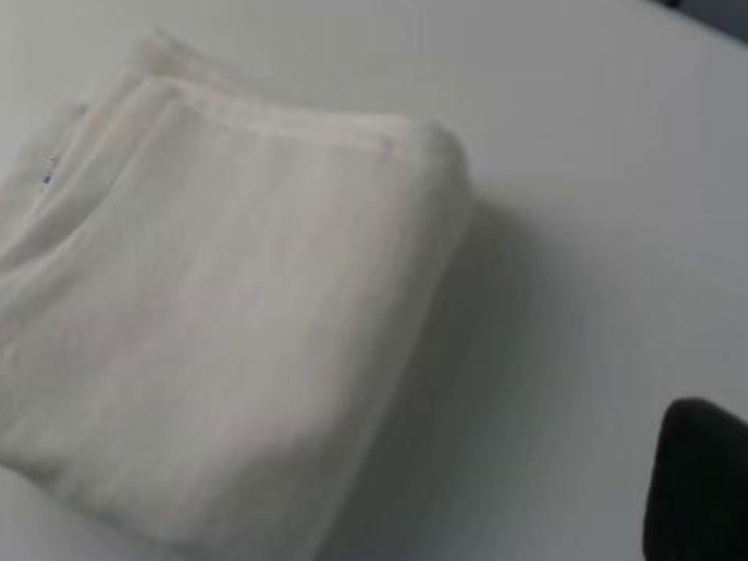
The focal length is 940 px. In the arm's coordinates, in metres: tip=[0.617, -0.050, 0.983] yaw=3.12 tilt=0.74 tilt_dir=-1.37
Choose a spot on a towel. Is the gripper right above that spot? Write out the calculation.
Towel: at (208, 346)
Where the gripper would land: (372, 480)
Offset right in the image ~ -0.055 m
Offset up in the image ~ 0.046 m
Image right, in the arm's axes = (cos(yaw), sin(yaw)) = (cos(3.12), sin(3.12)) = (-1.000, 0.022)
Image up, in the arm's axes = (-sin(yaw), cos(yaw)) = (-0.022, -1.000)
Move = offset right * image right + offset up * image up = -0.055 * (-1.000, 0.022) + 0.046 * (-0.022, -1.000) = (0.054, -0.047) m
New position = tip + move = (0.617, -0.050) + (0.054, -0.047) = (0.671, -0.097) m
Length of the move = sqrt(0.054**2 + (-0.047)**2) = 0.072 m
Lined up (within 0.02 m)? 0.072 >= 0.02, so no
